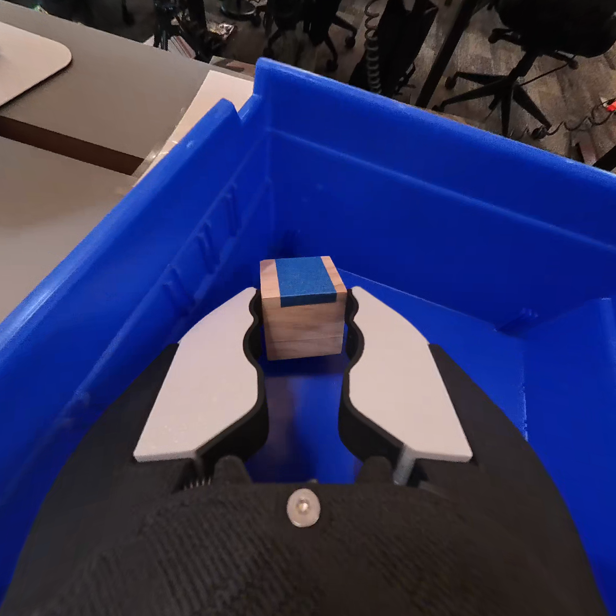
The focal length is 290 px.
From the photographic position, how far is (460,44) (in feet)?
7.139

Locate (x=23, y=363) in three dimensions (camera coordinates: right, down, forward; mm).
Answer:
(-60, 12, 60)

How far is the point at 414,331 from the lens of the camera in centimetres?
9.9

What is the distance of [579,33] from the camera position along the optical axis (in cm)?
120.7

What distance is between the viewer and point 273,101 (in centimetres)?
12.7

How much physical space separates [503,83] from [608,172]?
2.069 m

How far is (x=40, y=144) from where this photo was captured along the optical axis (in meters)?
0.215

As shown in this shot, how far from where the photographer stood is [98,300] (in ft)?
0.243

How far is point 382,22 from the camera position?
1.320 m

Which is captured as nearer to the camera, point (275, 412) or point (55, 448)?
point (55, 448)

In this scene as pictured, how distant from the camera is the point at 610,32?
1.187m

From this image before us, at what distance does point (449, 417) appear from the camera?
0.070 metres

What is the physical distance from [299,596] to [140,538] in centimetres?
2.7

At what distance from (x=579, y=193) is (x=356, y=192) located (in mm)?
94

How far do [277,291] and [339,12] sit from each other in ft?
9.585

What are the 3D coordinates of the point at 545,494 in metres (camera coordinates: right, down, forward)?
(0.046, 0.036, 0.056)

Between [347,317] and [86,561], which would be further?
[347,317]

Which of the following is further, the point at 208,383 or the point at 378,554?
the point at 208,383

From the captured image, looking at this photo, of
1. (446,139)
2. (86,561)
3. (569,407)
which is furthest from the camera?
(569,407)

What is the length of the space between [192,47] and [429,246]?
6.083 ft

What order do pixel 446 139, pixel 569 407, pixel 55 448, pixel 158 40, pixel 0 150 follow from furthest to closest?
pixel 158 40, pixel 0 150, pixel 569 407, pixel 446 139, pixel 55 448

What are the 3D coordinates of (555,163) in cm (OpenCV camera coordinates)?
(10.0, -5.8, 11.7)

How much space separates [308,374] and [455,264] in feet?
0.353
